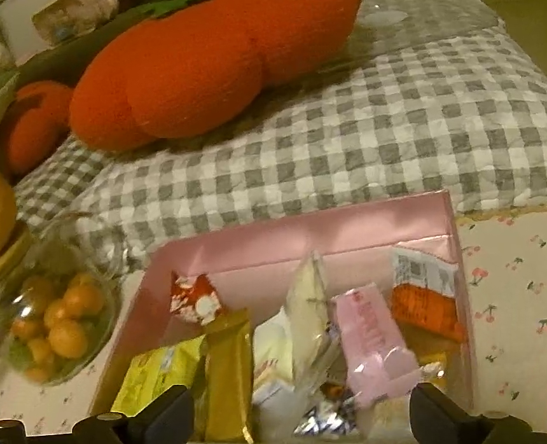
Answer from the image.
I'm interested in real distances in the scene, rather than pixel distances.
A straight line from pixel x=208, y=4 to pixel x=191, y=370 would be 35.4 centimeters long.
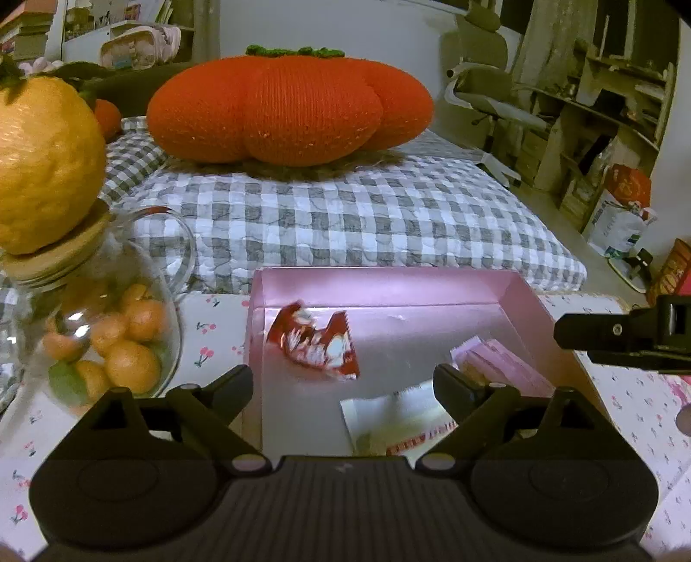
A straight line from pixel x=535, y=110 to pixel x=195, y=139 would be 239.4 centimeters long.
